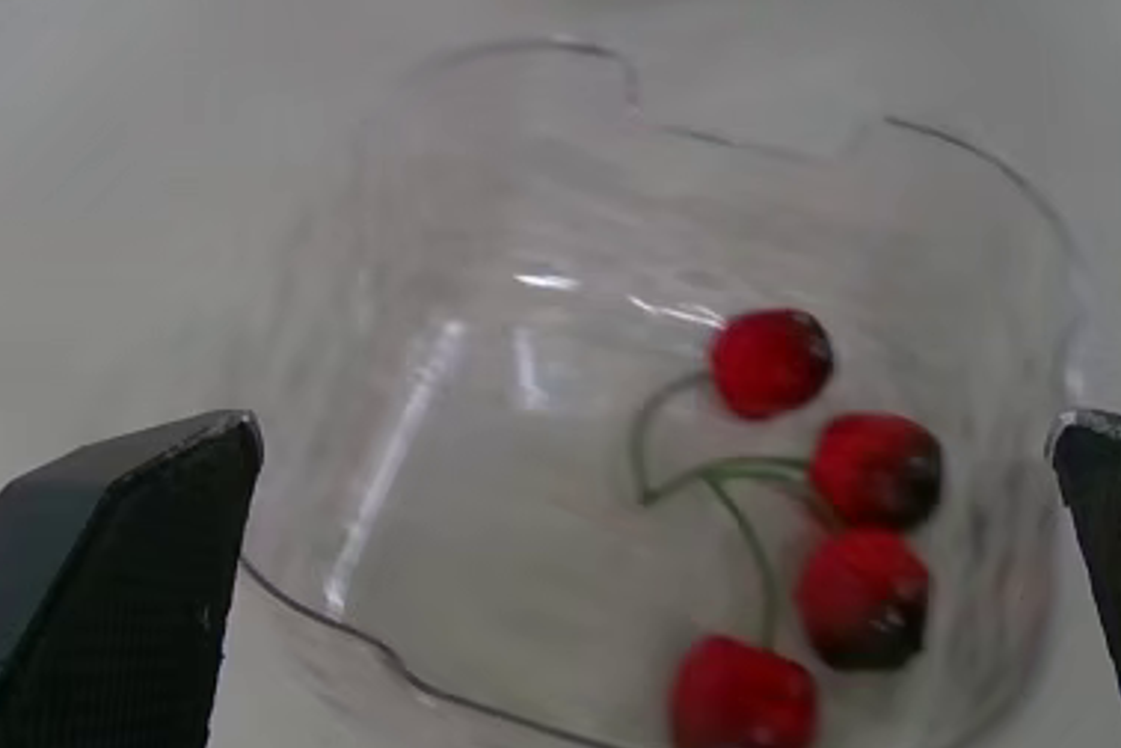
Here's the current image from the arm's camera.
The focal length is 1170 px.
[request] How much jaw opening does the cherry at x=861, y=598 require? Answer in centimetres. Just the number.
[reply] 2.6
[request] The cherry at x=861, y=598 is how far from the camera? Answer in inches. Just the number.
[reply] 9.4
